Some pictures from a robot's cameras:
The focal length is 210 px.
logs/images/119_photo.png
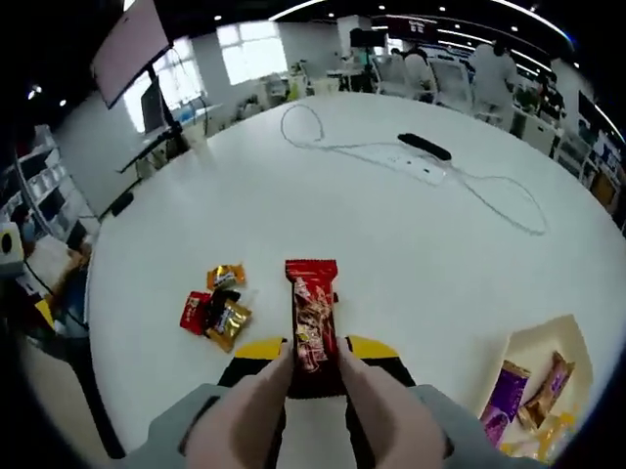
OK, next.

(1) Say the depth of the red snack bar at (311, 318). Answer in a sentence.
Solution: The red snack bar at (311, 318) lies at roughly 11.8 cm from the camera.
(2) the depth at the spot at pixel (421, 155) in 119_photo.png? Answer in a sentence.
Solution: Along the camera's viewing axis, the spot at pixel (421, 155) in 119_photo.png is 30.6 cm out.
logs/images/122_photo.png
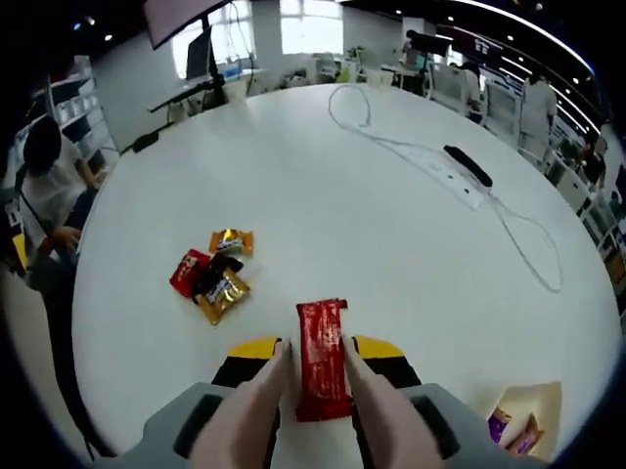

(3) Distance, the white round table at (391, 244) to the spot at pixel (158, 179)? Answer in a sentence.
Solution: The 3D distance between the white round table at (391, 244) and the spot at pixel (158, 179) comes to 37.7 cm.
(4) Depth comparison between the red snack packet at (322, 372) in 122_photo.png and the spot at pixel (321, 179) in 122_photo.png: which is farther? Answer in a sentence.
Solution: Of the pair the red snack packet at (322, 372) in 122_photo.png and the spot at pixel (321, 179) in 122_photo.png, the one farther out is the spot at pixel (321, 179) in 122_photo.png.
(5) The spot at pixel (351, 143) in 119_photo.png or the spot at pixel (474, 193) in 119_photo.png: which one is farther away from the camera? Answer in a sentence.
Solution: Between the spot at pixel (474, 193) in 119_photo.png and the spot at pixel (351, 143) in 119_photo.png, the one that lies farther from the camera is the spot at pixel (351, 143) in 119_photo.png.
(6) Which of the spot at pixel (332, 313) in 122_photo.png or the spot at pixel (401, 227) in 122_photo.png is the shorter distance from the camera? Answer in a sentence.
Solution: When the spot at pixel (332, 313) in 122_photo.png and the spot at pixel (401, 227) in 122_photo.png are compared by distance to the camera, the closer is the spot at pixel (332, 313) in 122_photo.png.
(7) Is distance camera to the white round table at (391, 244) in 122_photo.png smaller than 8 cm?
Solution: no
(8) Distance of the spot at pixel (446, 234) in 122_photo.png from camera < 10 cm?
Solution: no
